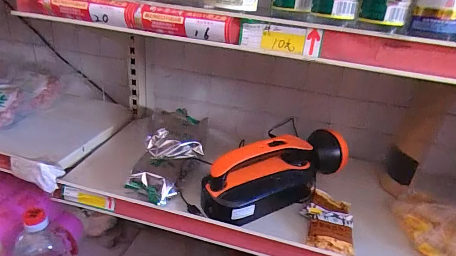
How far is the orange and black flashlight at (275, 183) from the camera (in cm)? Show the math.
Edge pixels: (200, 202), (347, 144)
True span ≈ 26.5 cm
Apparent span = sqrt((347 - 200)^2 + (202 - 144)^2) = 158 px
Focal length ≈ 330 px
Depth = focal length * true span / apparent span = 330 * 26.5 / 158 = 55.3 cm
